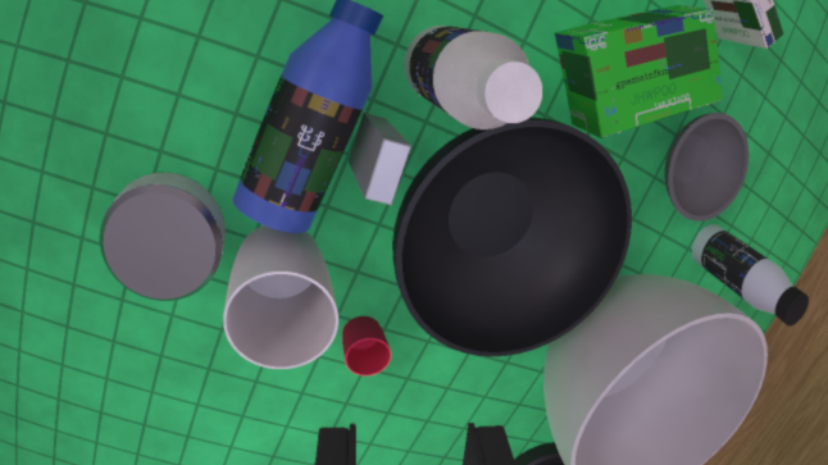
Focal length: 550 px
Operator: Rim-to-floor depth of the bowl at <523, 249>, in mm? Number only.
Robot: 60
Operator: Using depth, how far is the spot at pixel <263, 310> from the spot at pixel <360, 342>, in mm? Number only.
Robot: 90
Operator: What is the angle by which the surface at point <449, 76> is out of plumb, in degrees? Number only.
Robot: 30
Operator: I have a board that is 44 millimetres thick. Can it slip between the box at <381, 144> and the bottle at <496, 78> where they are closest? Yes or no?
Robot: no
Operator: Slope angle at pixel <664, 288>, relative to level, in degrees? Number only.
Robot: 80
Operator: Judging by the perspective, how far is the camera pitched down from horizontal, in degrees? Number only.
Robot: 63
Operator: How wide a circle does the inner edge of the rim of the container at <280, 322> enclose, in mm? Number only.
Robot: 66
